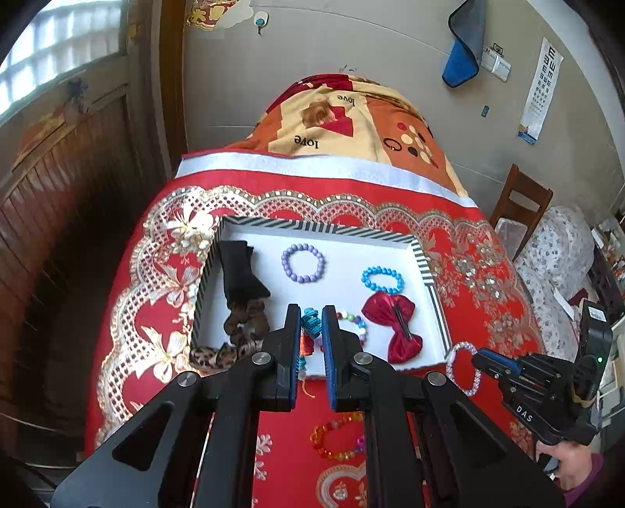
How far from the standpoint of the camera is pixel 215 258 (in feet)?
1.05

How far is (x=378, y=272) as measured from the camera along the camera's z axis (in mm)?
374

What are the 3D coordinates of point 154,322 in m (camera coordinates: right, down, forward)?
(-0.204, 0.087, 0.263)

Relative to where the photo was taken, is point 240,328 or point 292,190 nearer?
point 240,328

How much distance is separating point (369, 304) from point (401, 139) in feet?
1.48

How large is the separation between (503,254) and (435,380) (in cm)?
61.6

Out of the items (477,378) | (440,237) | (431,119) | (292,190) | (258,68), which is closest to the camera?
(477,378)

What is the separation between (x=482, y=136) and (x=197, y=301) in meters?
1.05

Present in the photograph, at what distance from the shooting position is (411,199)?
18.32 inches

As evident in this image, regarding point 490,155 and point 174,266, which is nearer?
point 174,266

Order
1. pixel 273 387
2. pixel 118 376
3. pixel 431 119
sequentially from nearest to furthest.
pixel 273 387 < pixel 118 376 < pixel 431 119

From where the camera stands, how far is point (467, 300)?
14.84 inches

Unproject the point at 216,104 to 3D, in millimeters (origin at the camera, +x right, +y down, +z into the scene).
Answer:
(-281, -460, 590)

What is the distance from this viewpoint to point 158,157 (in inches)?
22.33

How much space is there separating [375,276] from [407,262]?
3.09 inches

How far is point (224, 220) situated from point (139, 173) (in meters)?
0.38

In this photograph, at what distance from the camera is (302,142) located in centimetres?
45.3

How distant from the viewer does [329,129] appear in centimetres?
46.6

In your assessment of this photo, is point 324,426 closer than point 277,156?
Yes

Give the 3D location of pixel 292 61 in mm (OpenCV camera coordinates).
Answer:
(-47, -543, 508)

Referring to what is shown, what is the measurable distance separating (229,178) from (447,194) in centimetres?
48.5

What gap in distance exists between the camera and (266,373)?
7.3cm

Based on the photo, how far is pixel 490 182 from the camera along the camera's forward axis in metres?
0.85
